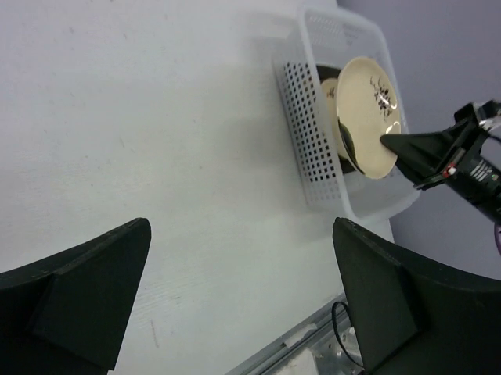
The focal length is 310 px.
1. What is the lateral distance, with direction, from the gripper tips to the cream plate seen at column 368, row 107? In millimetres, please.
right 173
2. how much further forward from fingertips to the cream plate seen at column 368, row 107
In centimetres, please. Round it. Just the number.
29
